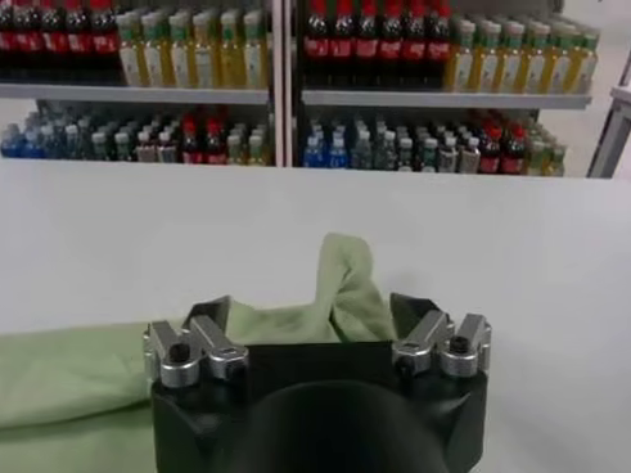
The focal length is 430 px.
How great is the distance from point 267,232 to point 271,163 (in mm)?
1014

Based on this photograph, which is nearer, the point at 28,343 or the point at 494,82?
the point at 28,343

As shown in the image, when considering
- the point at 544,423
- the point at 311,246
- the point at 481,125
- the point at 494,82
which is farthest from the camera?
the point at 481,125

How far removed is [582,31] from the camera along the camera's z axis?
48.04 inches

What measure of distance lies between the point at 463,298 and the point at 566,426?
4.48 inches

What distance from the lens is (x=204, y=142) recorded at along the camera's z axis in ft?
4.584

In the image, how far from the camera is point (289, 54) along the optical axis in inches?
45.05

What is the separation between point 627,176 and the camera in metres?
2.063

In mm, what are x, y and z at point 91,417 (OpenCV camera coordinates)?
(-123, 99, 233)

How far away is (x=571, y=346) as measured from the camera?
0.286 m

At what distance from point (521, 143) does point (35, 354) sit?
141.4 cm

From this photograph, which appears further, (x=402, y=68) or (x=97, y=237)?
(x=402, y=68)

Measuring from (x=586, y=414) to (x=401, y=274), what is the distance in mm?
159

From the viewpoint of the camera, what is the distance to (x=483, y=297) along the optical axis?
1.081 feet

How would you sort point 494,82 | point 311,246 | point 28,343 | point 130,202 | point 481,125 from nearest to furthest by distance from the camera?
point 28,343 → point 311,246 → point 130,202 → point 494,82 → point 481,125

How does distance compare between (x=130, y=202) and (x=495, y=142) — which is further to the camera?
(x=495, y=142)

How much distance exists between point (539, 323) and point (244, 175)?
14.13 inches

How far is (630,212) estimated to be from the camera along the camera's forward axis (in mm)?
463

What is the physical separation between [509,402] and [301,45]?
118.7cm

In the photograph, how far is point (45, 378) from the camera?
0.243 meters

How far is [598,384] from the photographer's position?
10.15 inches

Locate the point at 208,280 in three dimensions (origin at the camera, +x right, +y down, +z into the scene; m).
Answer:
(-0.084, 0.035, 0.337)

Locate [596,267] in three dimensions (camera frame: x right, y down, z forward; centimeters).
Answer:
(24.8, 2.8, 36.9)
